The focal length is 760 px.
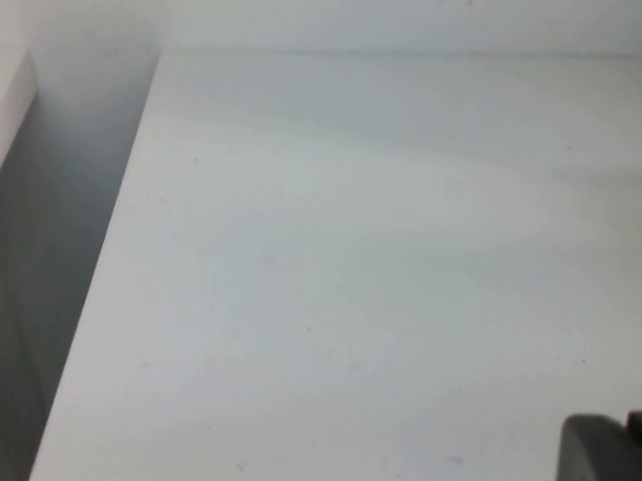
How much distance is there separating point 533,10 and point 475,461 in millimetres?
472

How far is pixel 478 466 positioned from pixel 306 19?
461 millimetres

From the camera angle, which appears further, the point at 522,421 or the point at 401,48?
the point at 401,48

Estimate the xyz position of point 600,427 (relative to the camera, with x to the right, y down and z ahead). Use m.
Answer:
(0.037, 0.025, 0.102)

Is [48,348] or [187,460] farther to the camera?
[48,348]

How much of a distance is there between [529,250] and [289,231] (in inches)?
5.64

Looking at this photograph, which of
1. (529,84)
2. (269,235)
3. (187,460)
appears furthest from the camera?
(529,84)

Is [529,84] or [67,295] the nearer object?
[529,84]

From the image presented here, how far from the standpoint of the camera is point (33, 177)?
30.27 inches

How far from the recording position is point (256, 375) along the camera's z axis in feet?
1.188

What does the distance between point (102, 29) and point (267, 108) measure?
0.187m

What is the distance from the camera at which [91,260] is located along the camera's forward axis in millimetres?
838

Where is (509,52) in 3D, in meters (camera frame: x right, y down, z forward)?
(0.169, -0.168, 0.700)

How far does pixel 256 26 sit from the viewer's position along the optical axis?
2.228 ft

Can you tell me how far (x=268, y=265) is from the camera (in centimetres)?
43.4

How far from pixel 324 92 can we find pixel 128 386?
0.341 meters

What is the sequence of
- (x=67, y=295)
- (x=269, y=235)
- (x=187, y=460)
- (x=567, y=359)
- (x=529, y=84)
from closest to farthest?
(x=187, y=460) < (x=567, y=359) < (x=269, y=235) < (x=529, y=84) < (x=67, y=295)

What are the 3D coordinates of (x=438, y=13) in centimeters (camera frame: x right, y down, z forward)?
(10.2, -19.6, 67.6)

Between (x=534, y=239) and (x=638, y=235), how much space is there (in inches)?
2.56

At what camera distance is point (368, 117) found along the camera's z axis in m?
0.591

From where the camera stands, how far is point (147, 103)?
596mm

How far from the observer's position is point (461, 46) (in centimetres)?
69.5

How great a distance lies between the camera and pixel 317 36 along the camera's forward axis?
0.685m
